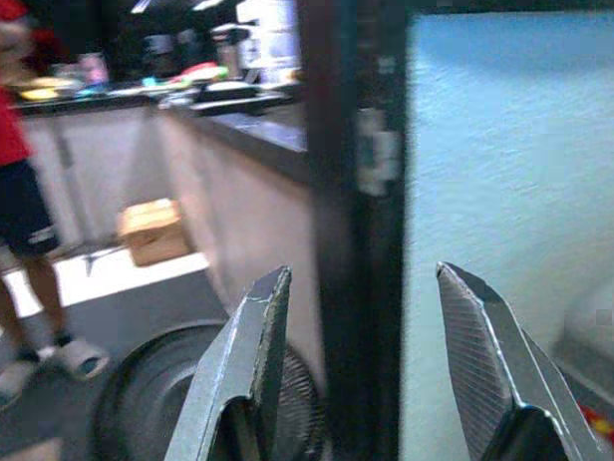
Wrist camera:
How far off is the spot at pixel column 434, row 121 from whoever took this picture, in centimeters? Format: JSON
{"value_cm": 33.0}
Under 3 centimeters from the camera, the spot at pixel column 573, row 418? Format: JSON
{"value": false}
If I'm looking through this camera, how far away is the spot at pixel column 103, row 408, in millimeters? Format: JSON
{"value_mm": 557}
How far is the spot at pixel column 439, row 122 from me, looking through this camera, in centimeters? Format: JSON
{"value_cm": 33.3}
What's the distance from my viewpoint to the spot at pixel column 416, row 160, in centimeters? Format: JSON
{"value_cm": 33.5}
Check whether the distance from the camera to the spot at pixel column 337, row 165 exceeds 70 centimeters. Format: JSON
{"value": false}
